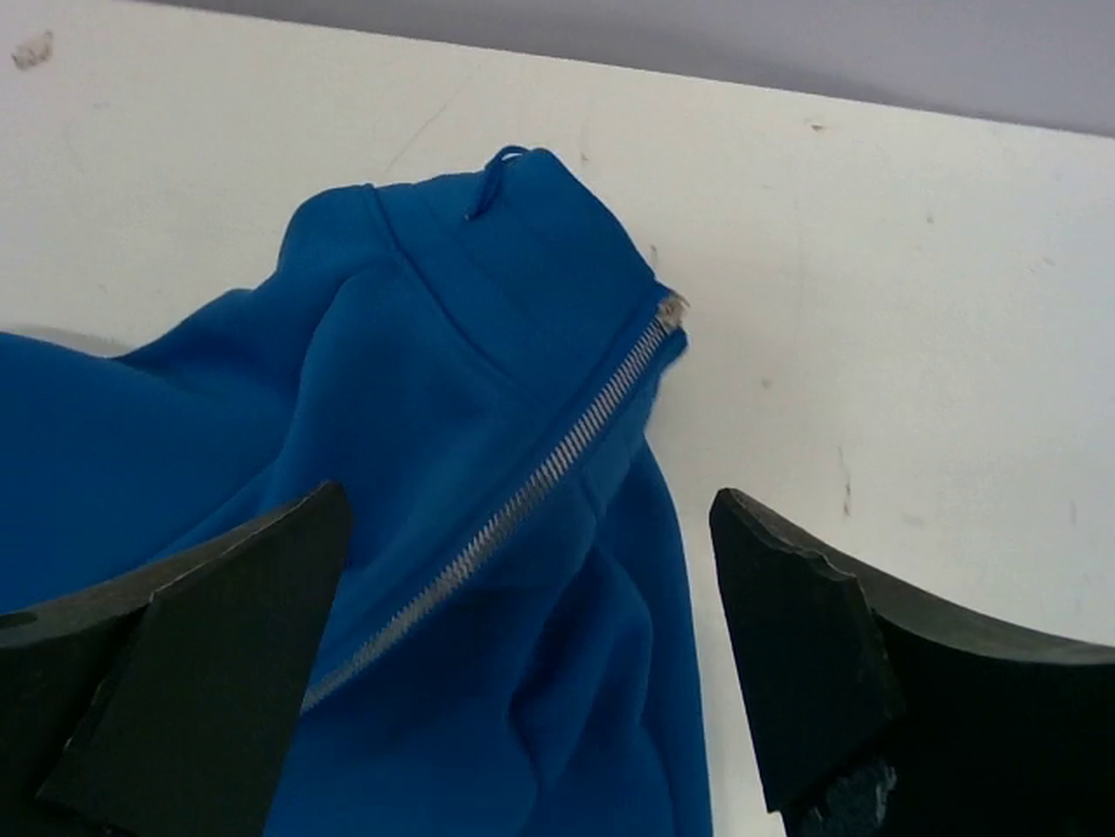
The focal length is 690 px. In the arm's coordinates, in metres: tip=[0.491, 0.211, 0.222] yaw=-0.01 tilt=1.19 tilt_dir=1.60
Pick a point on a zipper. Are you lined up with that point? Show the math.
Zipper: pixel (563, 454)
Going straight down, the gripper lands at: (578, 569)
Gap right in the image ≈ 0.000 m
Gap up in the image ≈ 0.034 m
Image right, in the arm's axes = (cos(yaw), sin(yaw)) = (cos(-0.01), sin(-0.01)) = (1.000, -0.010)
Image up, in the arm's axes = (-sin(yaw), cos(yaw)) = (0.010, 1.000)
Move = gap right × image right + gap up × image up = 0.000 × (1.000, -0.010) + 0.034 × (0.010, 1.000) = (0.000, 0.034) m
Target = tip + move = (0.491, 0.211) + (0.000, 0.034) = (0.491, 0.245) m
Distance to move = √(0.000² + 0.034²) = 0.034 m
Lined up (within 0.02 m)? 0.034 ≥ 0.02, so no
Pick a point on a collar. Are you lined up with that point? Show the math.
Collar: pixel (506, 227)
Going straight down, the gripper lands at: (578, 569)
Gap right in the image ≈ -0.023 m
Gap up in the image ≈ 0.125 m
Image right, in the arm's axes = (cos(yaw), sin(yaw)) = (cos(-0.01), sin(-0.01)) = (1.000, -0.010)
Image up, in the arm's axes = (-sin(yaw), cos(yaw)) = (0.010, 1.000)
Move = gap right × image right + gap up × image up = -0.023 × (1.000, -0.010) + 0.125 × (0.010, 1.000) = (-0.022, 0.125) m
Target = tip + move = (0.491, 0.211) + (-0.022, 0.125) = (0.469, 0.336) m
Distance to move = √((-0.022)² + 0.125²) = 0.127 m
Lined up (within 0.02 m)? 0.127 ≥ 0.02, so no
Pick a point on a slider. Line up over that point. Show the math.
Slider: pixel (668, 311)
Going straight down, the gripper lands at: (578, 569)
Gap right in the image ≈ 0.037 m
Gap up in the image ≈ 0.088 m
Image right, in the arm's axes = (cos(yaw), sin(yaw)) = (cos(-0.01), sin(-0.01)) = (1.000, -0.010)
Image up, in the arm's axes = (-sin(yaw), cos(yaw)) = (0.010, 1.000)
Move = gap right × image right + gap up × image up = 0.037 × (1.000, -0.010) + 0.088 × (0.010, 1.000) = (0.038, 0.088) m
Target = tip + move = (0.491, 0.211) + (0.038, 0.088) = (0.529, 0.299) m
Distance to move = √(0.038² + 0.088²) = 0.096 m
Lined up before moving (within 0.02 m)? 0.096 ≥ 0.02, so no
